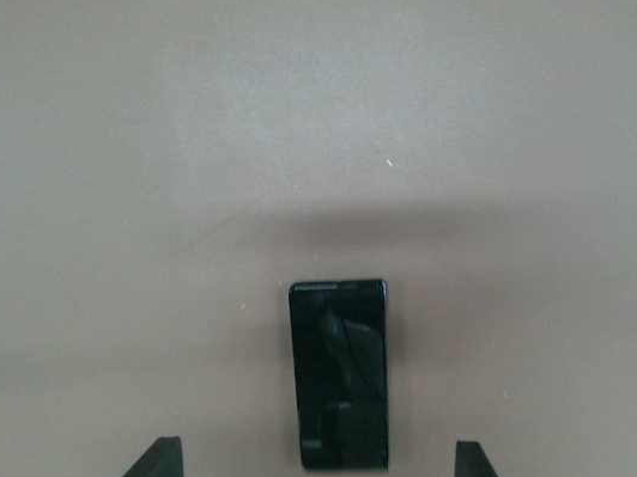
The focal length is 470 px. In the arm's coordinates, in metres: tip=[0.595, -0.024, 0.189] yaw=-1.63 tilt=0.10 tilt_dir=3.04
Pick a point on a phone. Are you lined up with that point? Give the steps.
Phone: at (335, 316)
Where the gripper would land: (337, 312)
Gap right in the picture ≈ -0.001 m
Gap up in the picture ≈ -0.003 m
Picture right, in the arm's axes = (cos(yaw), sin(yaw)) = (cos(-1.63), sin(-1.63)) = (-0.059, -0.998)
Picture up, in the arm's axes = (-sin(yaw), cos(yaw)) = (0.998, -0.059)
Move = gap right × picture right + gap up × picture up = -0.001 × (-0.059, -0.998) + (-0.003) × (0.998, -0.059) = (-0.003, 0.001) m
New position = tip + move = (0.595, -0.024) + (-0.003, 0.001) = (0.592, -0.023) m
Distance to move = √((-0.003)² + 0.001²) = 0.003 m
Lined up (within 0.02 m)? 0.003 < 0.02, so yes
